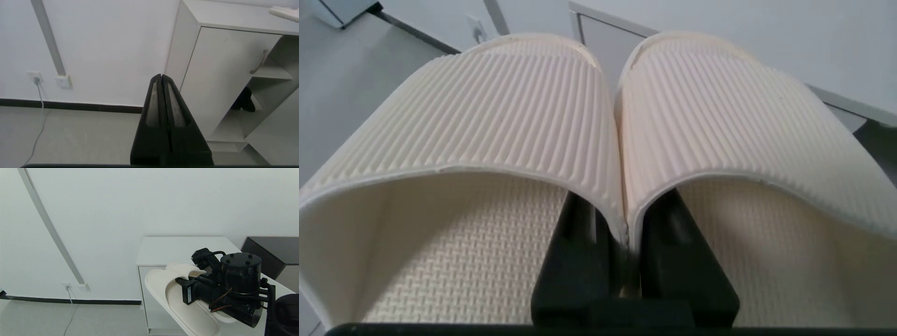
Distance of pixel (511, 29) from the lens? about 0.725 meters
